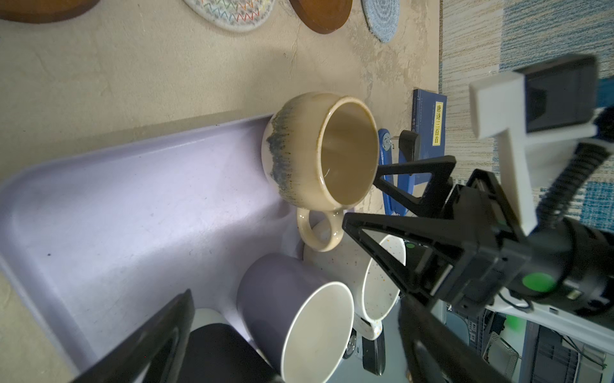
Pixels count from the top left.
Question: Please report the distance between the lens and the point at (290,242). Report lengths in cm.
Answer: ~25.4cm.

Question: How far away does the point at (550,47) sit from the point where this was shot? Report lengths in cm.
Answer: ~40.7cm.

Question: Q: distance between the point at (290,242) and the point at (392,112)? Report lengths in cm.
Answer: ~28.4cm.

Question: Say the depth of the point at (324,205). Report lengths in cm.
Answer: ~16.9cm.

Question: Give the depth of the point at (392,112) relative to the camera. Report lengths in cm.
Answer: ~37.9cm.

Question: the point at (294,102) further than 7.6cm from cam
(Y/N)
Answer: Y.

